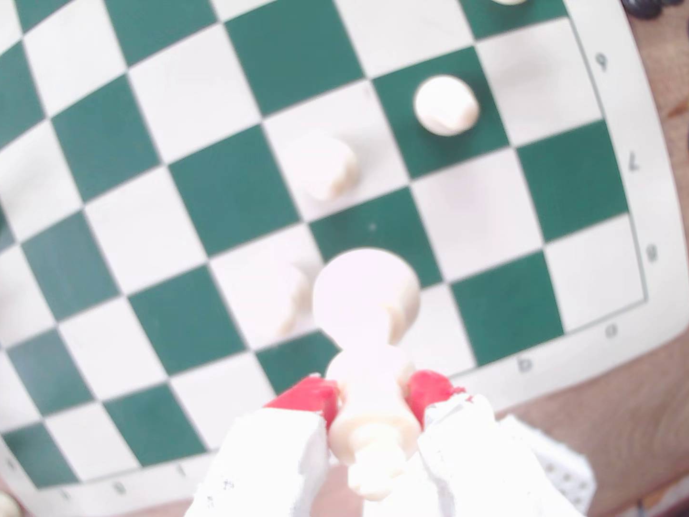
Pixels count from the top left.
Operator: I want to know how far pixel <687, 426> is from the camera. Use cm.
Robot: ~22.2 centimeters
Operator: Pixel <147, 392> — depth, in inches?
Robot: ~8.6 inches
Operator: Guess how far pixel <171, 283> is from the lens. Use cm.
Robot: ~20.6 centimeters
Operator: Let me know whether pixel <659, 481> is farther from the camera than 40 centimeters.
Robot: no
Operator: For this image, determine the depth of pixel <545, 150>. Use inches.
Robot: ~7.5 inches
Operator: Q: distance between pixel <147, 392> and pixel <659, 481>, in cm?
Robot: ~24.0 centimeters
